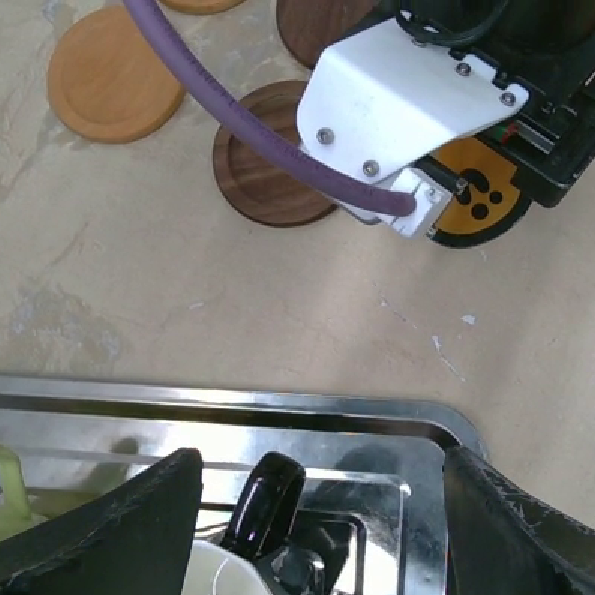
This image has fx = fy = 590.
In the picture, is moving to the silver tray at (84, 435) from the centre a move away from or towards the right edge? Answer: away from
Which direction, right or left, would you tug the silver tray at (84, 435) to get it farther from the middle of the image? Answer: left
